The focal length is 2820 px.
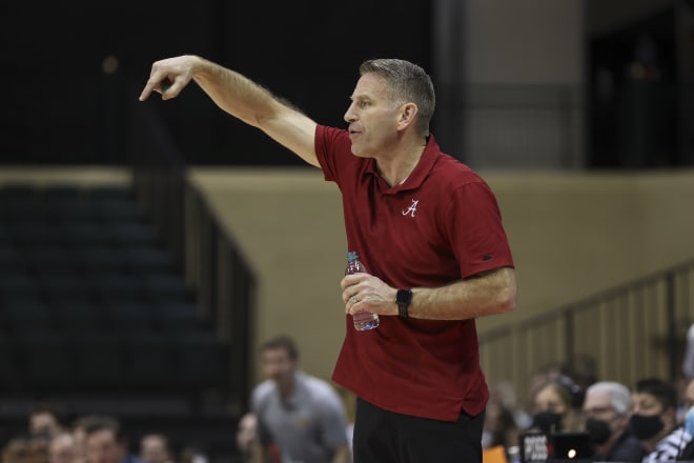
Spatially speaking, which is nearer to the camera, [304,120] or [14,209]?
[304,120]

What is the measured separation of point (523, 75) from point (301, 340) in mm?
5356

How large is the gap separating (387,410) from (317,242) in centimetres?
2264

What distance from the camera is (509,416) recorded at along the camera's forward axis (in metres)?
21.3

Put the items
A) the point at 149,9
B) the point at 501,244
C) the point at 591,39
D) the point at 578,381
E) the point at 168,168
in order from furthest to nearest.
the point at 591,39 → the point at 149,9 → the point at 168,168 → the point at 578,381 → the point at 501,244

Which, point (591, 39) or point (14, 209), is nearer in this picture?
point (14, 209)

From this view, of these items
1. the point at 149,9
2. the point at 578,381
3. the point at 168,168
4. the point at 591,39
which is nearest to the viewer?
the point at 578,381

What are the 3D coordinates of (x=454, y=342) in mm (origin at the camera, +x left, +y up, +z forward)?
(-309, -318, 8078)

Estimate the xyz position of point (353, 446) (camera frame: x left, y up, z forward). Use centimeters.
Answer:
(-2, -64, 835)

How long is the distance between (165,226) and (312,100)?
446cm

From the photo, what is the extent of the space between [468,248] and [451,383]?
0.42 meters

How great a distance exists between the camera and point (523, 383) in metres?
29.9

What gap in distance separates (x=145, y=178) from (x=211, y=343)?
4.78m

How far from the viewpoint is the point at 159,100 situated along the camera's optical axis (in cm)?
3219

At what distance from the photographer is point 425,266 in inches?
318

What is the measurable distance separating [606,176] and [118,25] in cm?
640

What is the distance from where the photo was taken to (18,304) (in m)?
26.6

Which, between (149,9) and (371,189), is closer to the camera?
(371,189)

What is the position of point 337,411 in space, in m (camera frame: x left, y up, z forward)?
(0.06, -1.14, 17.86)

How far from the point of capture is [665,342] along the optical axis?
29.7 meters

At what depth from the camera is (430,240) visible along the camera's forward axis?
803cm

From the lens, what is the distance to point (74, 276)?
27844 millimetres

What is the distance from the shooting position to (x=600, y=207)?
31.5m
